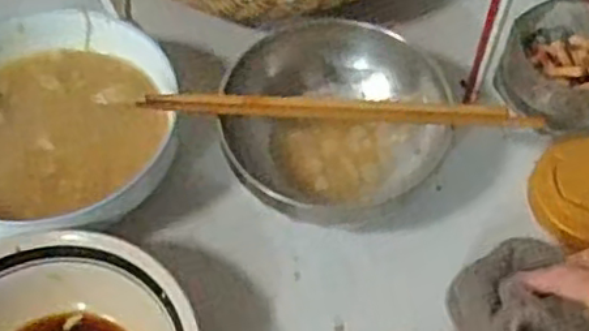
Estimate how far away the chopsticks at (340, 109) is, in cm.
53.9
